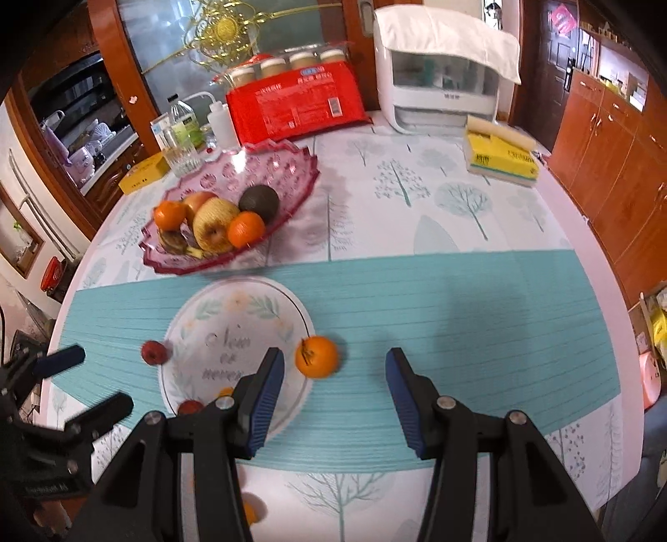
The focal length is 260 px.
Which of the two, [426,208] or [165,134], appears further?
[165,134]

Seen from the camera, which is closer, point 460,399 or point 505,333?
point 460,399

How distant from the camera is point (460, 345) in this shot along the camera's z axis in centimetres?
22.7

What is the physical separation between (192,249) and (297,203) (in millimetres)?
157

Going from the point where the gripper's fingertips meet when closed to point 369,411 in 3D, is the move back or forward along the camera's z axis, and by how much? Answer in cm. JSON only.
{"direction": "forward", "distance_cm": 7.9}

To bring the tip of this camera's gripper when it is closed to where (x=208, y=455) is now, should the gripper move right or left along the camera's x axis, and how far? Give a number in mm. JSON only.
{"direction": "left", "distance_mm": 35}

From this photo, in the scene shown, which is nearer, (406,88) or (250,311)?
(250,311)

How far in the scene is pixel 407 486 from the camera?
0.165 m

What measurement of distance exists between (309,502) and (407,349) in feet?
0.571

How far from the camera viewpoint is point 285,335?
25.8 centimetres

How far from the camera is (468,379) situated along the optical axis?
0.681 feet

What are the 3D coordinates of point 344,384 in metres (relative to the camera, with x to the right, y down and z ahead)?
(0.009, 0.091, 0.225)

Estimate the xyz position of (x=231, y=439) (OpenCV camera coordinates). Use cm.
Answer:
(-3.1, 4.6, 6.2)

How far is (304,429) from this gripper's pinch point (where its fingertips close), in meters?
0.124

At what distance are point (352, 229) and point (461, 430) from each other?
0.289m

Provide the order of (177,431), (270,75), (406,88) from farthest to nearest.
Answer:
1. (270,75)
2. (406,88)
3. (177,431)

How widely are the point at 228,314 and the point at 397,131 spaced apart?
1.612 ft

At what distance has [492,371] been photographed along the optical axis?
207mm

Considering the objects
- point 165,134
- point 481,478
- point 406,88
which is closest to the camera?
point 481,478

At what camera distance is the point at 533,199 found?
1.054 ft

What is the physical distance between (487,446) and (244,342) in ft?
0.812

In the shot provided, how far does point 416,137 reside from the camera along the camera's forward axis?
44.9cm

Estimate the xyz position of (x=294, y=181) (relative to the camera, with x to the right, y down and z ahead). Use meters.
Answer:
(-0.057, -0.152, 0.341)

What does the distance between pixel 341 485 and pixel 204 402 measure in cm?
16.2

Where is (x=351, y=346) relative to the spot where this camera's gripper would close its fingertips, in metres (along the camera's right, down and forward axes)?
(0.015, 0.021, 0.115)

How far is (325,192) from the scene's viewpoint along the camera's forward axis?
37.4 cm

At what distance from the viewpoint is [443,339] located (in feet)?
0.765
